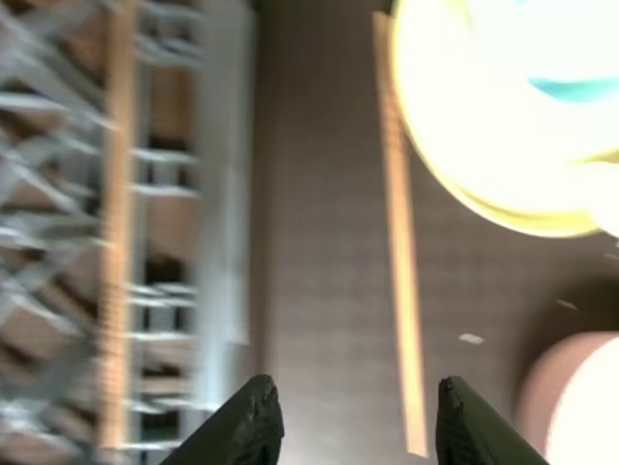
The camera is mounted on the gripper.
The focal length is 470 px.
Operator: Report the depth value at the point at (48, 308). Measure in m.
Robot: Around 0.225 m.
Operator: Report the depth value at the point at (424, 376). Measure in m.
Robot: Around 0.264 m.
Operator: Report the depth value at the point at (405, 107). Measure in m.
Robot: Around 0.251 m.
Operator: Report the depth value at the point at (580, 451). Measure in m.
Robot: Around 0.255 m.
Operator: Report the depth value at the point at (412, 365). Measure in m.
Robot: Around 0.262 m.
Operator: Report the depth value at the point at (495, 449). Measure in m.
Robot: Around 0.062 m.
